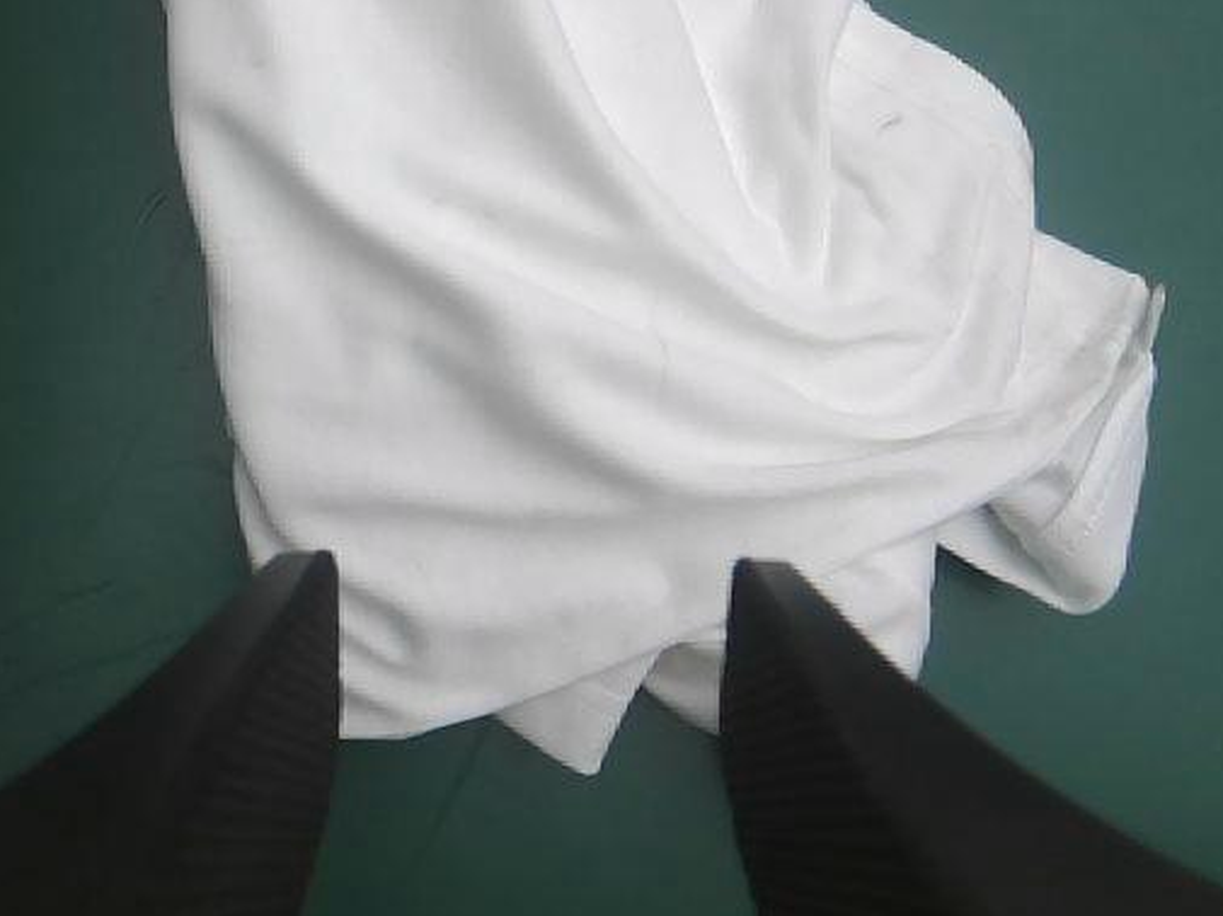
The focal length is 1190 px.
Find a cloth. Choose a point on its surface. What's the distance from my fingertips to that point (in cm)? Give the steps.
Where the fingertips would meet: at (533, 641), depth ≈ 12.2 cm
Cloth: at (633, 272), depth ≈ 30.8 cm
Ahead = object depth - fingertip depth = 30.8 - 12.2 = 18.6 cm
Right of the fingertips ≈ 2.8 cm
Down from the fingertips ≈ -4.6 cm
Distance = √(ahead² + right² + down²) = √(18.6² + 2.8² + (-4.6)²) = 19.4 cm
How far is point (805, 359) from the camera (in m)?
0.319
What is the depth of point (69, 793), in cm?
7.6
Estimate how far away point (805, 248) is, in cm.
32.9
